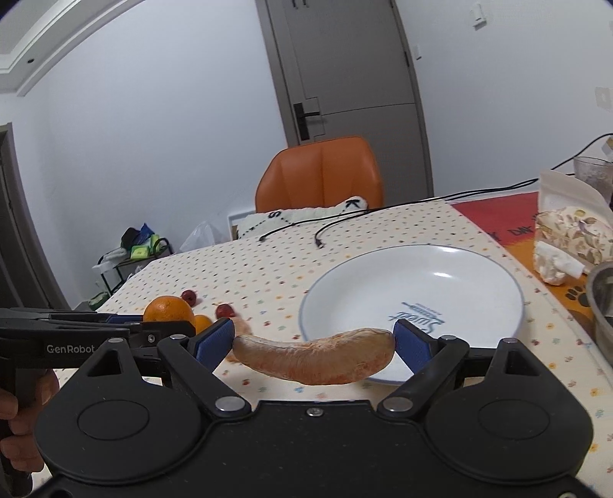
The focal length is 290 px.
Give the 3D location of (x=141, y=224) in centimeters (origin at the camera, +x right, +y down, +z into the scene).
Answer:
(-131.4, -22.0, 187.6)

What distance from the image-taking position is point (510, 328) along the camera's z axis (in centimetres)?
17.9

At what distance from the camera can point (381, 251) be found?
338 mm

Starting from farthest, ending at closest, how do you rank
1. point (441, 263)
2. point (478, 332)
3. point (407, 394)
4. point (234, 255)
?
1. point (234, 255)
2. point (441, 263)
3. point (478, 332)
4. point (407, 394)

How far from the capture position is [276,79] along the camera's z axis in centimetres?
150.9

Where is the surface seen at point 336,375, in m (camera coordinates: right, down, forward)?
(0.009, 0.052, 0.115)

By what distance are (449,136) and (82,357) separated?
1648 millimetres

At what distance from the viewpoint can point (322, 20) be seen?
4.424 ft

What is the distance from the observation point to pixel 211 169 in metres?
1.746

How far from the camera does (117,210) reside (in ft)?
5.996

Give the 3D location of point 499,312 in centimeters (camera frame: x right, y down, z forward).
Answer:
(16.4, 5.3, 21.5)

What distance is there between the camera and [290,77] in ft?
4.940

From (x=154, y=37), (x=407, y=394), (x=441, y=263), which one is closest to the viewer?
(x=407, y=394)

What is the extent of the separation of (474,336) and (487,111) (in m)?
1.122

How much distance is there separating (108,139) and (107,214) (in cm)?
60.3

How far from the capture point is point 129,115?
1554 millimetres

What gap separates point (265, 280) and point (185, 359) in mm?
350

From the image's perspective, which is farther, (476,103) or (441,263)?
(476,103)

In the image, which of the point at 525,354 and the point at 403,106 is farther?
the point at 403,106

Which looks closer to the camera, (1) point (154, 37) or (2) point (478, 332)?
(2) point (478, 332)

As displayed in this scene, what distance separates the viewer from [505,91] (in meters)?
0.751

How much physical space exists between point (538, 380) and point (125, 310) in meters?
0.544

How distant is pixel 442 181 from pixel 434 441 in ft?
5.876
